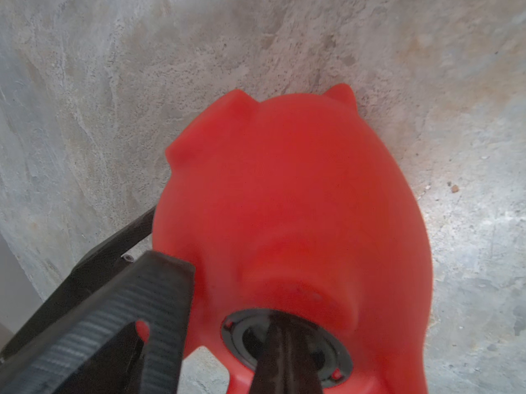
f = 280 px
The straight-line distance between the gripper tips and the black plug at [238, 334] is 0.016m.
